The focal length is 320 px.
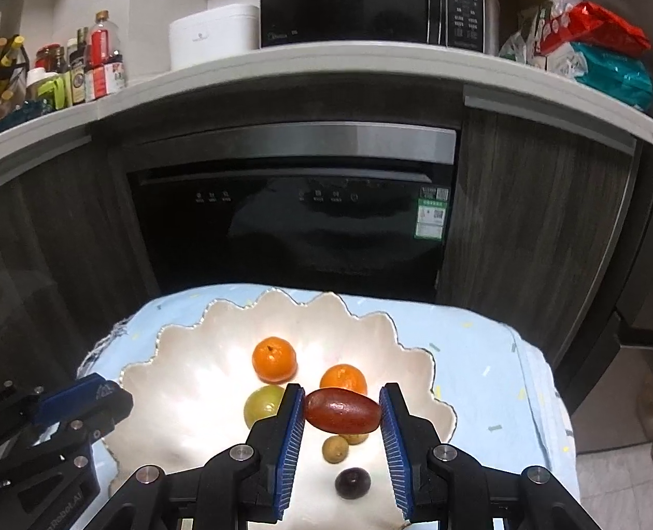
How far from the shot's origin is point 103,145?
48.5 cm

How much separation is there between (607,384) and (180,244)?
35.33 inches

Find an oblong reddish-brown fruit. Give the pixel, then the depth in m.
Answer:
[343, 409], 0.107 m

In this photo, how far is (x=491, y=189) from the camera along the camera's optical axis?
1.382ft

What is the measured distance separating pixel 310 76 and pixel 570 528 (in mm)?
487

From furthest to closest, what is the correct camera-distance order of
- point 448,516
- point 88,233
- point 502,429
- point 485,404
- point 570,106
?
point 88,233
point 570,106
point 485,404
point 502,429
point 448,516

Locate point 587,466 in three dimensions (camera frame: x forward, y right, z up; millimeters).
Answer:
(515, 726, -529)

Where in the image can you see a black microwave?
[373,1]

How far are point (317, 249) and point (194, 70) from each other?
364mm

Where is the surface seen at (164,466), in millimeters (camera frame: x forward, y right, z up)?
(207, -144, -167)

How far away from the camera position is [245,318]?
0.329 m

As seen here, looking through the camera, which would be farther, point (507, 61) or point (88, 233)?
point (88, 233)

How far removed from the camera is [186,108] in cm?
44.1

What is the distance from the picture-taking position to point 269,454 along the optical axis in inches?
2.84

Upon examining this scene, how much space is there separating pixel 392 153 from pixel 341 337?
27.1cm

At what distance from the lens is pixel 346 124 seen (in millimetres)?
419

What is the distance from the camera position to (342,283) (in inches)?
22.37

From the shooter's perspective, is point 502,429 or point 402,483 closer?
point 402,483

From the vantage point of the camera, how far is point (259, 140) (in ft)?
1.490
